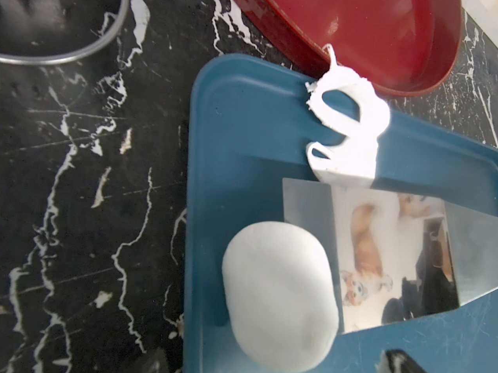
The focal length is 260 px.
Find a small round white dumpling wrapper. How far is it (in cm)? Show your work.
Position in the image: (275, 265)
Opposite edges: (227, 306), (332, 288)
Apparent size = sqrt((332 - 227)^2 + (306 - 288)^2) = 107 px
True size: about 4.7 cm
Distance from the camera = focal length * true size / apparent size = 260 * 4.7 / 107 = 11.4 cm
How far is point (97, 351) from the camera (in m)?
0.111
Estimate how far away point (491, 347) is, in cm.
25.6
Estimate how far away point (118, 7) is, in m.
0.133
